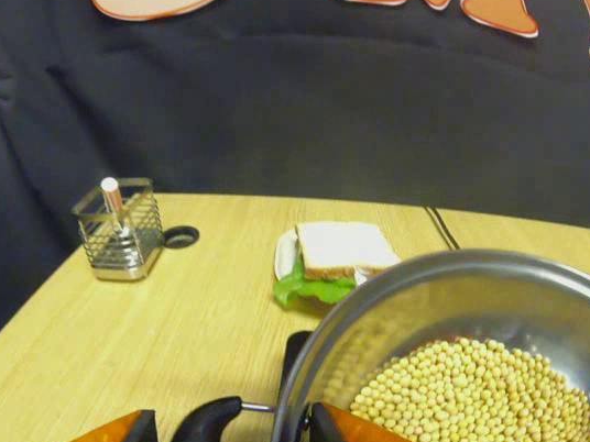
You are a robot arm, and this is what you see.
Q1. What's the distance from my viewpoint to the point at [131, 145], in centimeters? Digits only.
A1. 59.4

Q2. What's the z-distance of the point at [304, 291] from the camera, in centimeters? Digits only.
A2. 34.9

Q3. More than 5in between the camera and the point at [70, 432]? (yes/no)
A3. Yes

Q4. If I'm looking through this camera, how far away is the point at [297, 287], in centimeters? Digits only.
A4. 35.8

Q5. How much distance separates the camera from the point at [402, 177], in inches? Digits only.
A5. 22.5

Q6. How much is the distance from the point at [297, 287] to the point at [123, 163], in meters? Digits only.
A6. 0.471

